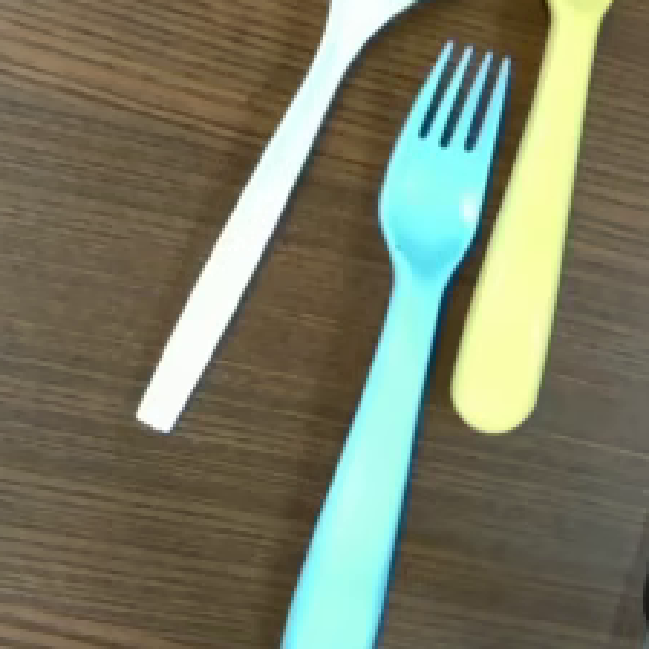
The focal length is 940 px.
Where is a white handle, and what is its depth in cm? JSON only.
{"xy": [252, 220], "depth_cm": 22.6}
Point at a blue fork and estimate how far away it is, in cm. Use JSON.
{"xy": [439, 171], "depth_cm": 22.8}
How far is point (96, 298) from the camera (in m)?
0.223
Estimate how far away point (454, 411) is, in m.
0.233
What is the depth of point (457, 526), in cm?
23.2
